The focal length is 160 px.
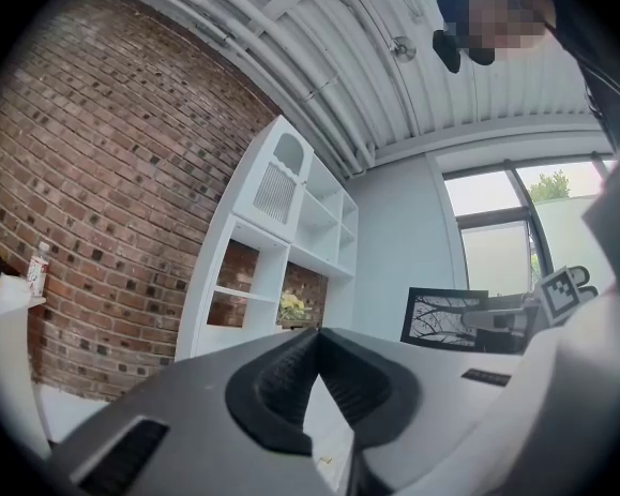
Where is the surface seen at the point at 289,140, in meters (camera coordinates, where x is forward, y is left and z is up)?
(0.794, 0.115, 0.593)

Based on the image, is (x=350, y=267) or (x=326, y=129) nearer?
(x=350, y=267)

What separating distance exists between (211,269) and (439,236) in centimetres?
155.4

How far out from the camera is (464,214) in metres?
1.273

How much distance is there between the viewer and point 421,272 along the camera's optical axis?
1131 millimetres

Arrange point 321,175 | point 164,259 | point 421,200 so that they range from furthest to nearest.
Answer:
1. point 421,200
2. point 321,175
3. point 164,259

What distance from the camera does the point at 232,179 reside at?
2.336ft

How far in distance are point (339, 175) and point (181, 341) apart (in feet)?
6.985

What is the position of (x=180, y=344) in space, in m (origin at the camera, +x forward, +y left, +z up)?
(0.446, 0.470, -0.350)

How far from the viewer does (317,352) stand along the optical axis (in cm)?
10.3

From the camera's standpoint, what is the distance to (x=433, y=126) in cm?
130.2

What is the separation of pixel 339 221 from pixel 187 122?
3.590 feet

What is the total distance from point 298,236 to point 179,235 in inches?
27.79

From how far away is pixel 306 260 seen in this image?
3.105 feet

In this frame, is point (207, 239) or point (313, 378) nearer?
point (313, 378)

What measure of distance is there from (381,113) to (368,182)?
0.815m

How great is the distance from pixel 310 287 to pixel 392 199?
1214 mm

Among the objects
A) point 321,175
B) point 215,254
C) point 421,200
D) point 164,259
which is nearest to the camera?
point 215,254

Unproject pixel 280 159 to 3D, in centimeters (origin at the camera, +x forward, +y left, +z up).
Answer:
(72.9, 14.9, 43.7)

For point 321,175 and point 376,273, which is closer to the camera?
point 321,175

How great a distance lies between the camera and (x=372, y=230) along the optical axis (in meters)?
1.540

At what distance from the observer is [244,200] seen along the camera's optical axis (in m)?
0.539

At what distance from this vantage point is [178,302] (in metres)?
0.571
